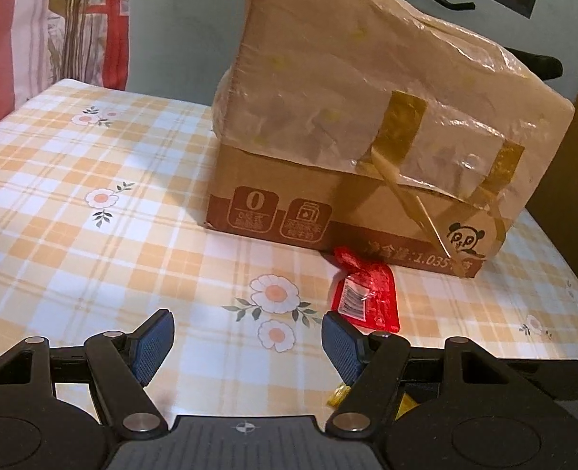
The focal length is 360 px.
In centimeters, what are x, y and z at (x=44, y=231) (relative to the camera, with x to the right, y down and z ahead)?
(-19.6, -0.2, 23.9)

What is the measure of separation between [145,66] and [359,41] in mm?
1078

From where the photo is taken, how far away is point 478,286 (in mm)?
354

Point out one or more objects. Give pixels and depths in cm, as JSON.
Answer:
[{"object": "checked tablecloth", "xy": [64, 215], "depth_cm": 25.8}]

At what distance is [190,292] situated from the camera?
246 mm

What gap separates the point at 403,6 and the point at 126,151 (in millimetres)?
309

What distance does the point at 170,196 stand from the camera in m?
0.32

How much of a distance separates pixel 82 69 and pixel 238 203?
1.790ft

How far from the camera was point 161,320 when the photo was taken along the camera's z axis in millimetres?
119

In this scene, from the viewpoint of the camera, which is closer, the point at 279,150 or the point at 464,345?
the point at 464,345

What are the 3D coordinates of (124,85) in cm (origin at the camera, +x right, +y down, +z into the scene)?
(-38.8, -36.2, 73.8)

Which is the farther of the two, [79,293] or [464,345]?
[79,293]

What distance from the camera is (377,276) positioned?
0.987ft

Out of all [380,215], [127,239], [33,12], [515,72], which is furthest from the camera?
[33,12]

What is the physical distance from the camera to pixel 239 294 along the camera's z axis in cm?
25.9

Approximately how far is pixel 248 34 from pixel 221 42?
1199mm

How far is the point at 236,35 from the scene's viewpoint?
4.054 feet

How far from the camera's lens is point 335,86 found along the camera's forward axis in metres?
0.22
